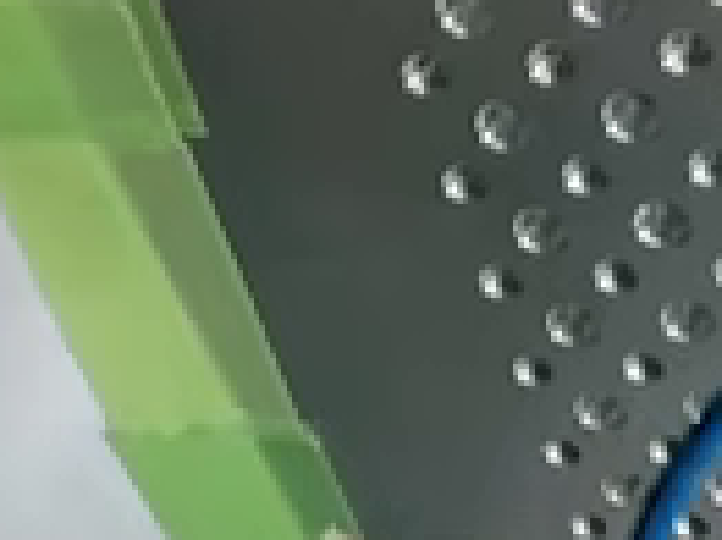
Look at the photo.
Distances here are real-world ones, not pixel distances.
The segment joining the spot at (261, 52) and the spot at (438, 85) has a length of 2.7 cm.
From the lens, the spot at (438, 267) is about 27.6 cm away.
From where the picture was taken, the green tape at (46, 85) is about 27.7 cm away.
The spot at (383, 498) is at a depth of 32.1 cm.
In the real scene, the spot at (35, 13) and the spot at (438, 267) are separated by 7.2 cm, point to point.
The spot at (135, 35) appears at a camera distance of 26.5 cm.
